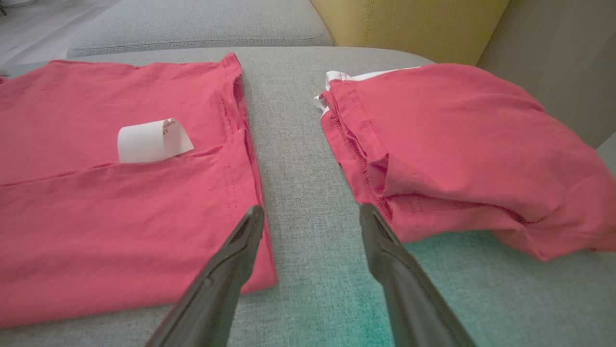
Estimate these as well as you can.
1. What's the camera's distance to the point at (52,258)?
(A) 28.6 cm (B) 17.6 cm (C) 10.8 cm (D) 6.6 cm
(C)
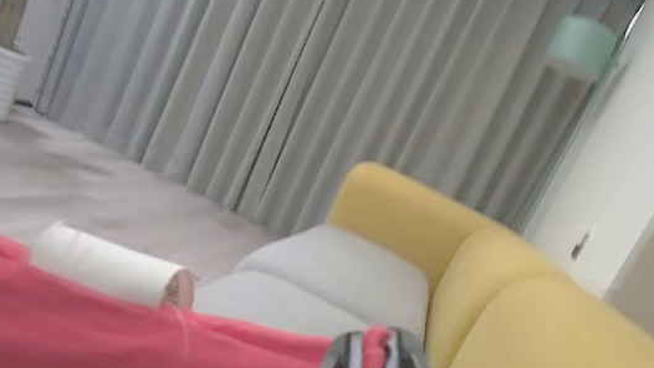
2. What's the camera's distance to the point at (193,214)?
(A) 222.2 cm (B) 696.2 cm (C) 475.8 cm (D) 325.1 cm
(D)
